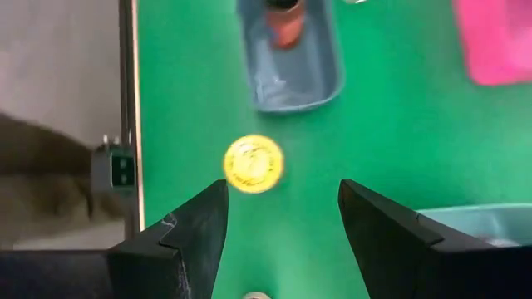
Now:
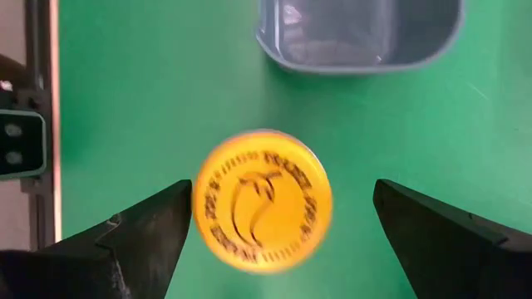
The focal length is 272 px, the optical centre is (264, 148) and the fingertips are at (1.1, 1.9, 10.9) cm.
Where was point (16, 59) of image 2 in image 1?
[117, 126]
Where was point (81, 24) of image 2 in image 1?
[152, 101]
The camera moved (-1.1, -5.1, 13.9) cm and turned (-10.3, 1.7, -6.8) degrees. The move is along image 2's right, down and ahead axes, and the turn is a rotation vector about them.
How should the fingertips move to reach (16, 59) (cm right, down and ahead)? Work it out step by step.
Same point in image 1: (117, 126)
Lens distortion: small
With the camera's turn undone = (117, 126) rotated by (10.3, -1.7, 6.8) degrees = (107, 56)
Shift in x = 107 - 16 = 91 px
Pixels from centre = 107 - 264 = -157 px
Depth = (focal length × move right - pixels from centre × move ahead) / shift = (272 × (-1.1) - (-157) × 13.9) / 91 = (-299.2 - (-2182.3)) / 91 = 1883.1 / 91 = 20.7 cm
Right of the camera ≈ -19.1 cm
Down from the camera ≈ -6.9 cm
From the fingertips = (right, down, depth) - fingertips = (-19.1, -6.9, 20.7) - (1.1, 1.9, 10.9) = (-20.2, -8.8, 9.8) cm
Is that point where the fingertips would close? no
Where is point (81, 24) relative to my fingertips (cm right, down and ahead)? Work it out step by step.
Same point in image 1: (152, 101)
Lens distortion: small
With the camera's turn undone = (152, 101) rotated by (10.3, -1.7, 6.8) degrees = (146, 33)
Shift in x = 146 - 81 = 65 px
Pixels from centre = 146 - 264 = -118 px
Depth = (focal length × move right - pixels from centre × move ahead) / shift = (272 × (-1.1) - (-118) × 13.9) / 65 = (-299.2 - (-1640.2)) / 65 = 1341 / 65 = 20.6 cm
Right of the camera ≈ -14.1 cm
Down from the camera ≈ -9.5 cm
From the fingertips = (right, down, depth) - fingertips = (-14.1, -9.5, 20.6) - (1.1, 1.9, 10.9) = (-15.2, -11.4, 9.7) cm
Is that point where the fingertips would close? no
